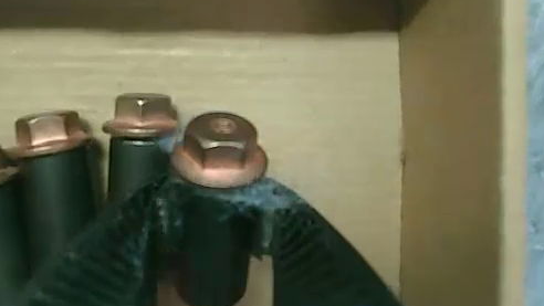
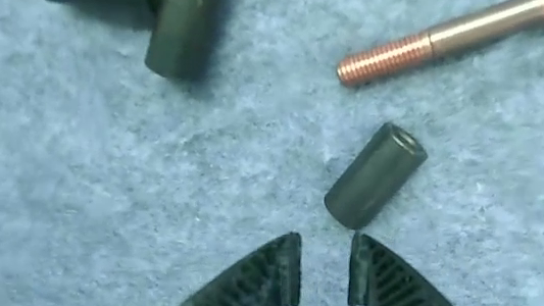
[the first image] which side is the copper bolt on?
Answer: left
